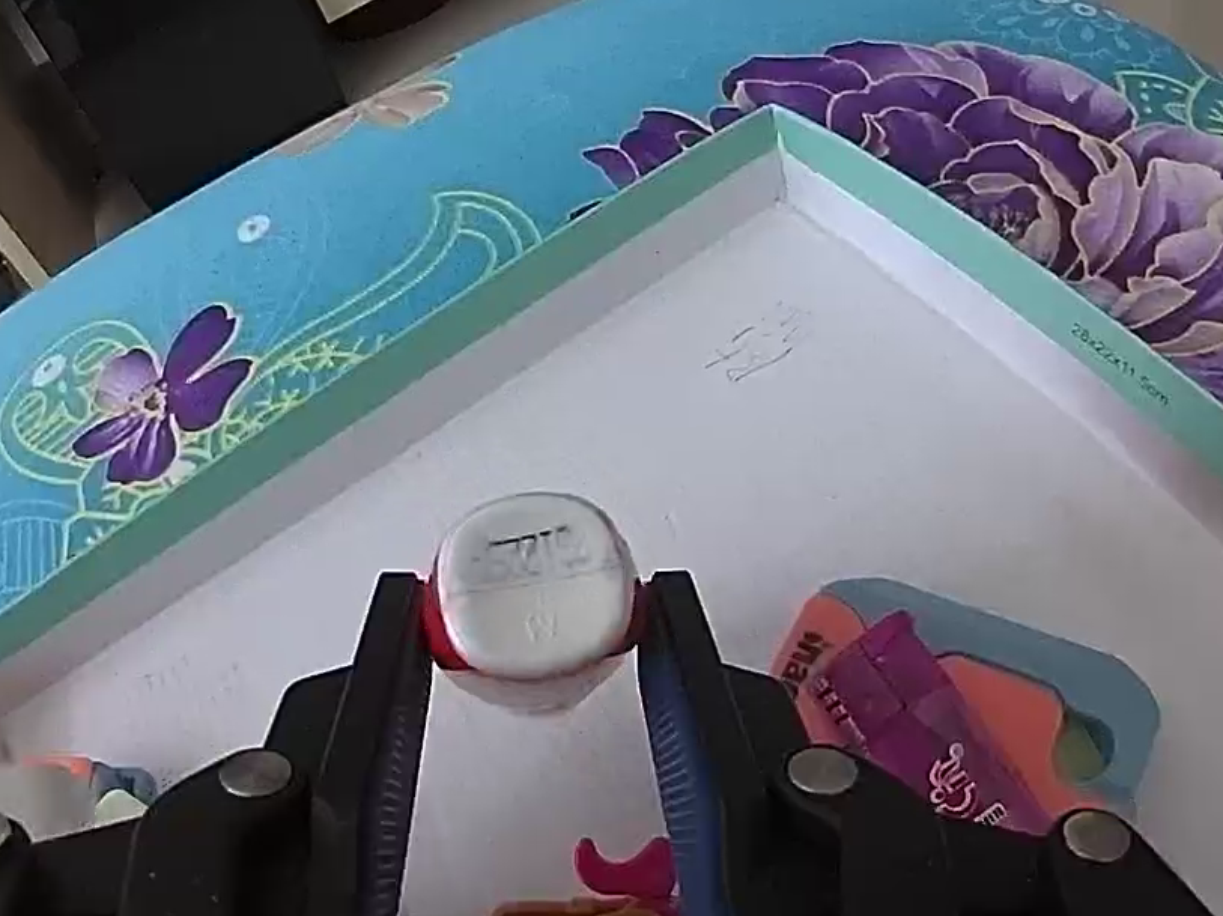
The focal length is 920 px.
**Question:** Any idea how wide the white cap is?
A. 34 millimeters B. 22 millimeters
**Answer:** B. 22 millimeters

